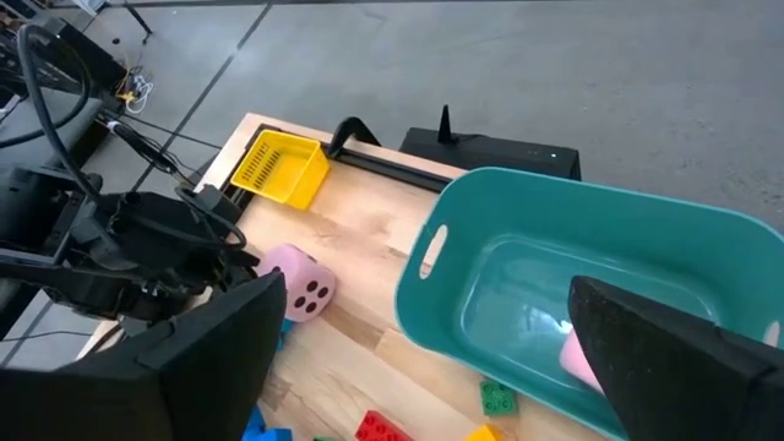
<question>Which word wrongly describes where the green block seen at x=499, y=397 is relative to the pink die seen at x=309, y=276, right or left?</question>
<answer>left</answer>
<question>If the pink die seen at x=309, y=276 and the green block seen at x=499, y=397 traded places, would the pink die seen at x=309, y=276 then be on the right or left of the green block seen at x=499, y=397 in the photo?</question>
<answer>right</answer>
